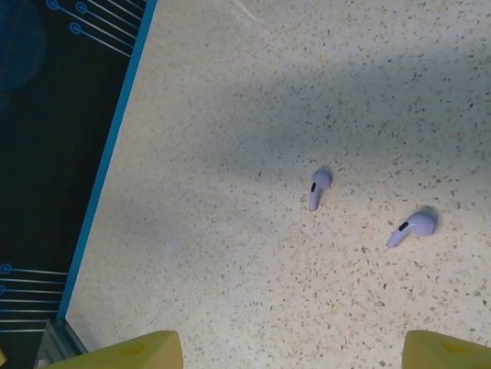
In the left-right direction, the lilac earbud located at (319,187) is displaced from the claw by 2.3 centimeters to the right.
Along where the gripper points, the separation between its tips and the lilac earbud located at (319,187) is 19.0 centimeters.
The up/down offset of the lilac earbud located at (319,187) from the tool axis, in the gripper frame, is 3.2 centimeters down.
